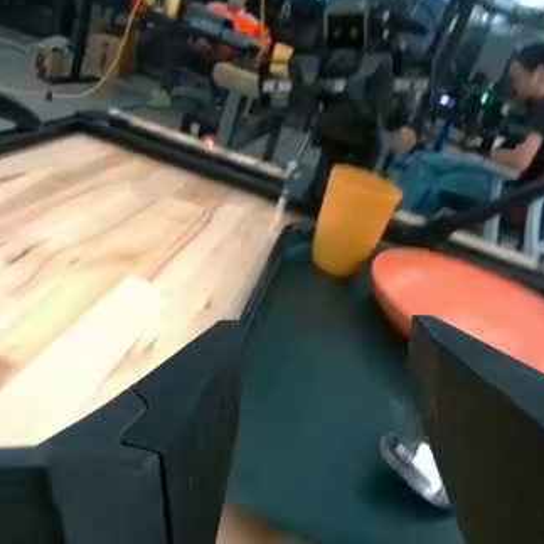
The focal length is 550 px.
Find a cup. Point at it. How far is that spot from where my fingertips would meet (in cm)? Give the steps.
Where the fingertips would meet: pixel (323, 341), depth: about 11.0 cm
Cup: pixel (362, 197), depth: about 55.5 cm
Ahead = object depth - fingertip depth = 55.5 - 11.0 = 44.5 cm
Right of the fingertips: about 8.1 cm
Down from the fingertips: about -6.8 cm
Straight-line distance = sqrt(ahead^2 + right^2 + down^2) = sqrt(44.5^2 + 8.1^2 + (-6.8)^2) = 45.7 cm
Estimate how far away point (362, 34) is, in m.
0.558
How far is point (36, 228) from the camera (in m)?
0.489
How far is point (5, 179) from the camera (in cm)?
56.0
